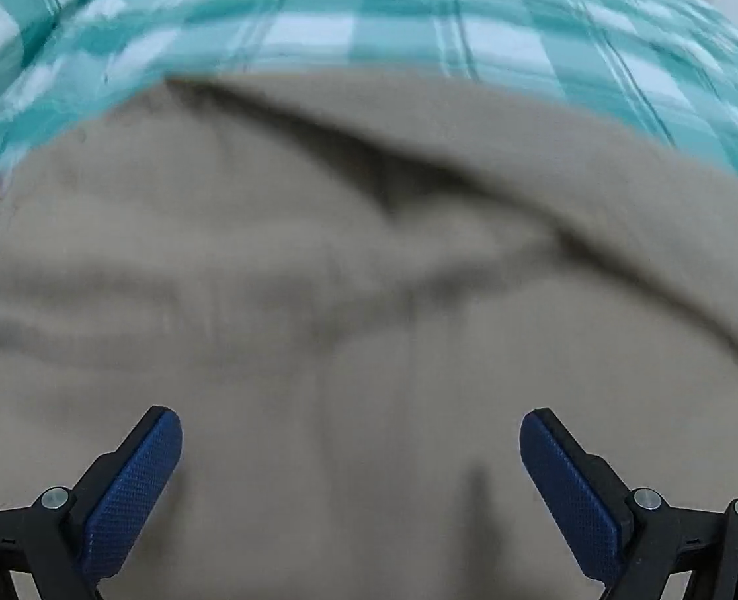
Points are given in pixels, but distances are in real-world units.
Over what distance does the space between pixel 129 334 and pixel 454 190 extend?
0.16m

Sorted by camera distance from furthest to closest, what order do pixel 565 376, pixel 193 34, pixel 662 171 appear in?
pixel 193 34
pixel 662 171
pixel 565 376

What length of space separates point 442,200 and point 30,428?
0.675 ft

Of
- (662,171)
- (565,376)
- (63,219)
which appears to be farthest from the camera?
(662,171)

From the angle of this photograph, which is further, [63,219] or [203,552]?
[63,219]

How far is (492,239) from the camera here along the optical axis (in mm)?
168

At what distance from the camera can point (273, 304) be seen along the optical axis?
15.6 centimetres

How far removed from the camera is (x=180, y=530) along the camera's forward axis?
109 mm

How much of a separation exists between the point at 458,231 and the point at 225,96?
0.574 feet

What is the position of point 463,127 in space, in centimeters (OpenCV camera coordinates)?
(5.2, -9.3, 20.3)

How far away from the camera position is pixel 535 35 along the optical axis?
11.97 inches

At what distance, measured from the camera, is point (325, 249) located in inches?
6.55

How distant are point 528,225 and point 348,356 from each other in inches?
3.83

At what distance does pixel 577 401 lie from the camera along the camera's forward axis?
139mm

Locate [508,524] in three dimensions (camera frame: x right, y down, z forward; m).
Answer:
(0.046, 0.073, 0.113)

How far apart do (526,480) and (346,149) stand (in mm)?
177

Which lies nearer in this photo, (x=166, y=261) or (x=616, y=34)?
(x=166, y=261)

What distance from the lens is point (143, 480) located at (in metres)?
0.08

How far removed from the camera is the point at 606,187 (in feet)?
0.59

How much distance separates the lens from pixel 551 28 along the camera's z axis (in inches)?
12.39

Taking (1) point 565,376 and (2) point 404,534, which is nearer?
(2) point 404,534

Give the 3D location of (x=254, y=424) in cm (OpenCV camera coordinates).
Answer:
(-3.9, 4.3, 13.2)

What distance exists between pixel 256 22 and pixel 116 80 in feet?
0.46
